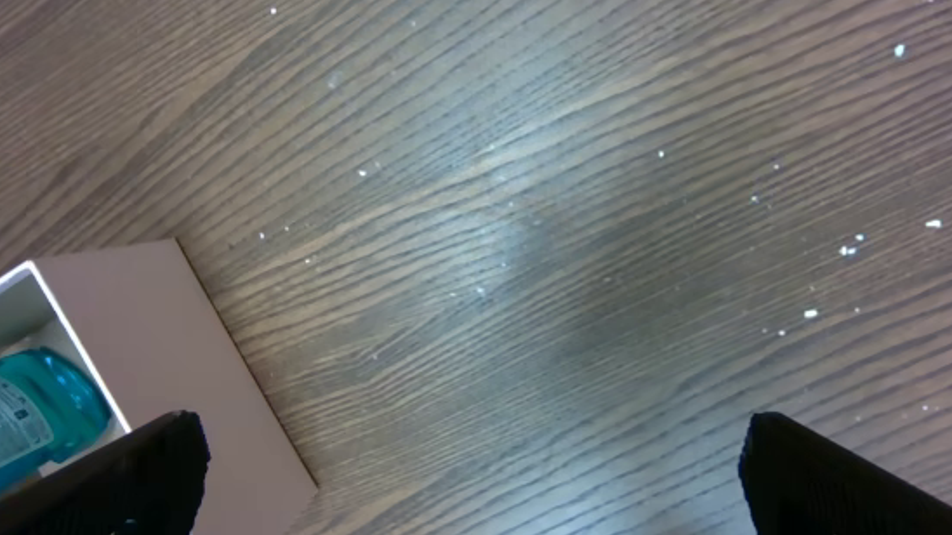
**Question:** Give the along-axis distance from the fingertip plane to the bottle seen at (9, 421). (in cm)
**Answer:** 17.6 cm

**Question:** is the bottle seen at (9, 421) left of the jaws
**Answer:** Yes

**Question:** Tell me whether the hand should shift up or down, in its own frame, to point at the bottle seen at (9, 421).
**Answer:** Down

